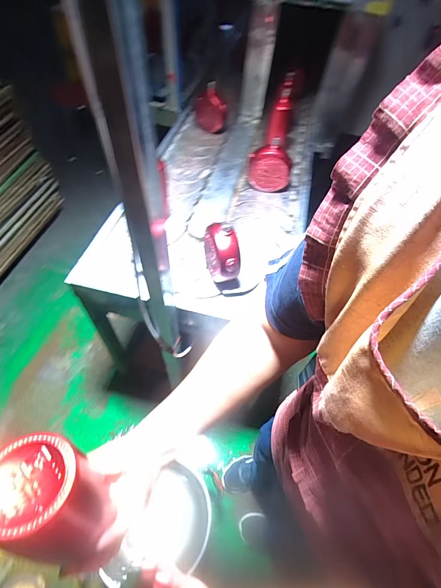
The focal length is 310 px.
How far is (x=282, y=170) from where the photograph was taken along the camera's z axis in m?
0.935

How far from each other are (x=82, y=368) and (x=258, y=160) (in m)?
1.067

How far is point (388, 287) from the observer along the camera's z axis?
20.0 centimetres

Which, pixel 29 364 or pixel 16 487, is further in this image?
pixel 29 364

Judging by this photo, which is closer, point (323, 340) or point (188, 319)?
point (323, 340)

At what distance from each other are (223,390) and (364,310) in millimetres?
204

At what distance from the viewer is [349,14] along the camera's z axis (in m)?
0.986

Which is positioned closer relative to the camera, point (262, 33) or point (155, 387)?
point (262, 33)

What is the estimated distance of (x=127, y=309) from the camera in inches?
30.50

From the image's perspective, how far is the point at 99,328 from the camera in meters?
0.915

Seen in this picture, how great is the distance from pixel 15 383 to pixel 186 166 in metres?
1.059

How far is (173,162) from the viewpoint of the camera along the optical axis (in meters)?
1.031

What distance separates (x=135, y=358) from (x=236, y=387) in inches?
33.83

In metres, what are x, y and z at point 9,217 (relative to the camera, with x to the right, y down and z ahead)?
(-0.952, -0.343, 1.384)

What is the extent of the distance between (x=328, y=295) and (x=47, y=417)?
50.73 inches

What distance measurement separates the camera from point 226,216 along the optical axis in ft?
3.044

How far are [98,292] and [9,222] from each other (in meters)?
1.006

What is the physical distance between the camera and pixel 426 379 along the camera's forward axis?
19.2 cm

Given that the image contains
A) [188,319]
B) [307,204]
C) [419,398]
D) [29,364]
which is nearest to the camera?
[419,398]

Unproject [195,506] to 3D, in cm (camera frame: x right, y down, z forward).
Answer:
(-6.9, 60.0, 86.3)

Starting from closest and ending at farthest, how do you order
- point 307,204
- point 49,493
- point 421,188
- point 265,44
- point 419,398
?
point 421,188, point 419,398, point 49,493, point 307,204, point 265,44

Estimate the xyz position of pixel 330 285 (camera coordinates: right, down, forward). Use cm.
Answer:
(8.5, -0.7, 23.6)

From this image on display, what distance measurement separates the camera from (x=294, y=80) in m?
1.045
